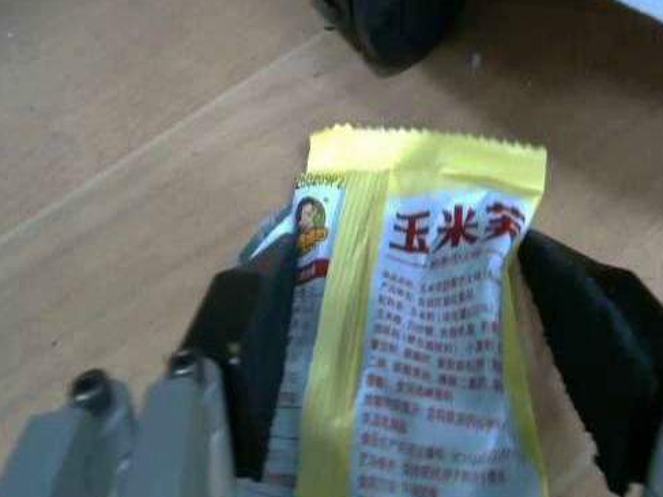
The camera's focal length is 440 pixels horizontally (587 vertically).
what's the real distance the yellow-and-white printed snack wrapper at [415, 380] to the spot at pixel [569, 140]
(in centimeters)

10.8

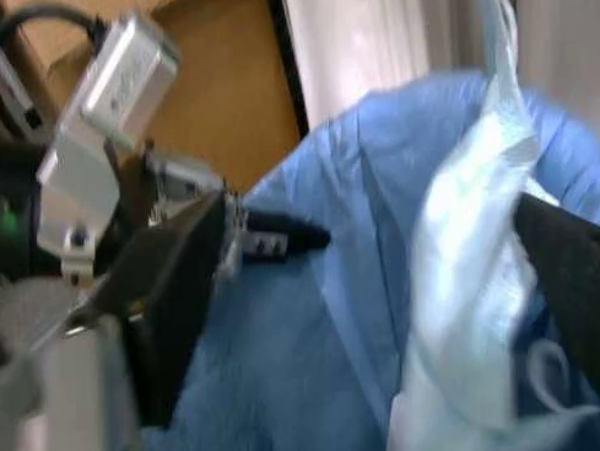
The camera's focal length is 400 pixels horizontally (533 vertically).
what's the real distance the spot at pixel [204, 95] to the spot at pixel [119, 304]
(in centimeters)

65.0

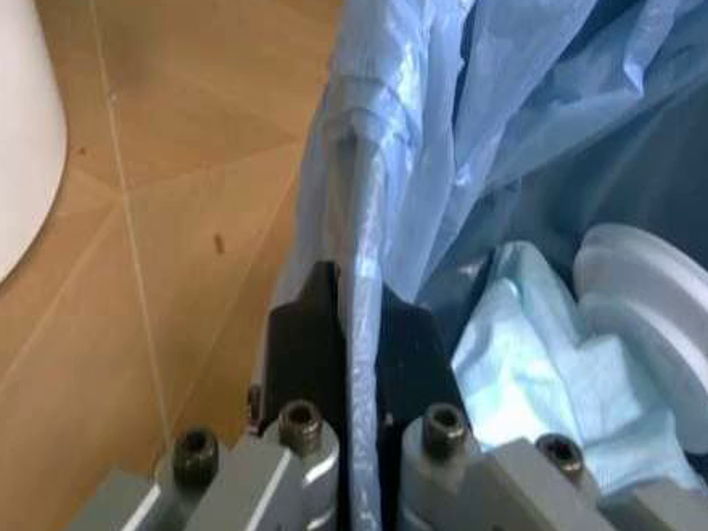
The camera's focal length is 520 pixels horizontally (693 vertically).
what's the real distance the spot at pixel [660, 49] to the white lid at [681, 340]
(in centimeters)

8.3

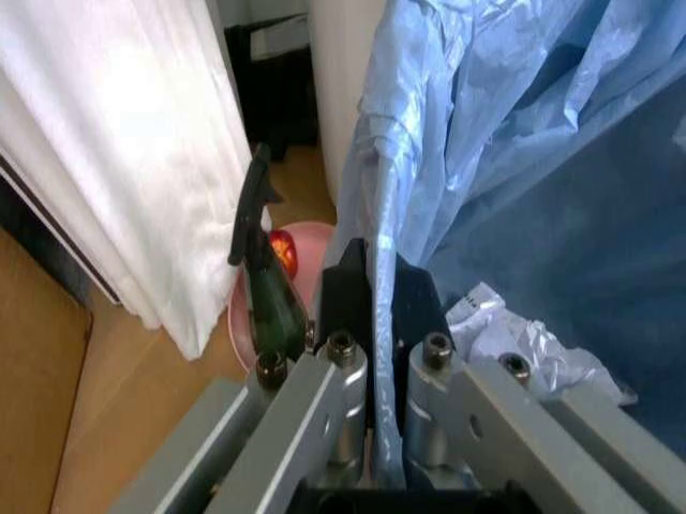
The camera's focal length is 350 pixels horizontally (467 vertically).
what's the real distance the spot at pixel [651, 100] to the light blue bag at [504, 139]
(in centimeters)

7.2

